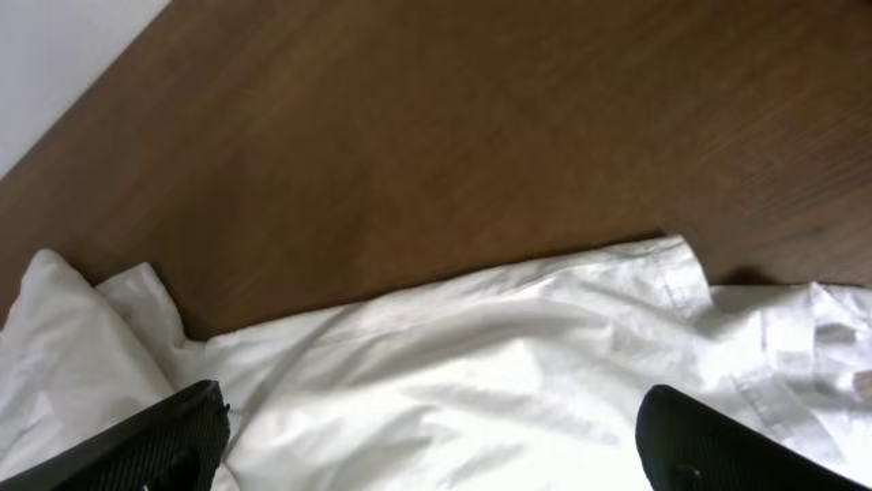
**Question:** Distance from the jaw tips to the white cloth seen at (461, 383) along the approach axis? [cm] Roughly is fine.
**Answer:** 15

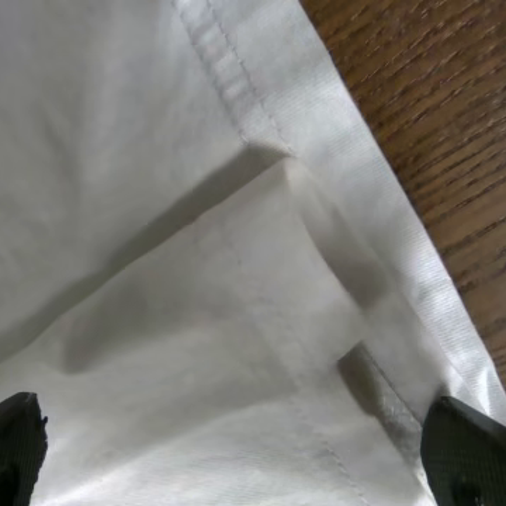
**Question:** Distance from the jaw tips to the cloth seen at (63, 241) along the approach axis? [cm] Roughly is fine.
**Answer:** 3

